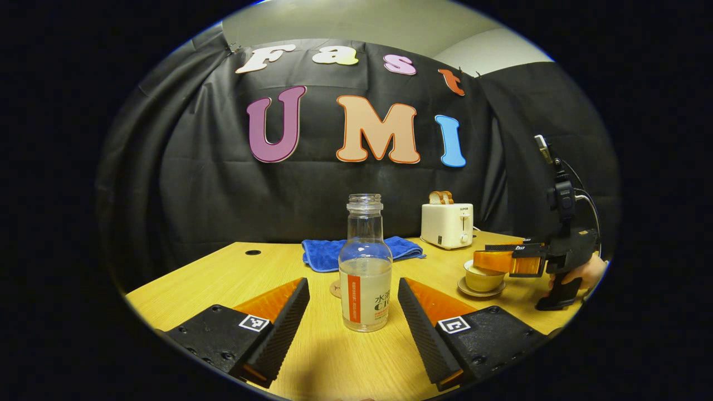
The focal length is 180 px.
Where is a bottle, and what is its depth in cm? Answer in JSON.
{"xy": [365, 268], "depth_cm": 16.2}
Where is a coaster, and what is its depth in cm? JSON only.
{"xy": [335, 289], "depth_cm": 28.5}
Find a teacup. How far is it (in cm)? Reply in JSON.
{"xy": [483, 278], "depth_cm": 19.2}
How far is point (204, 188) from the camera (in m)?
0.51
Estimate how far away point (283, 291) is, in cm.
11.4
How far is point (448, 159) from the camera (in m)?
0.67
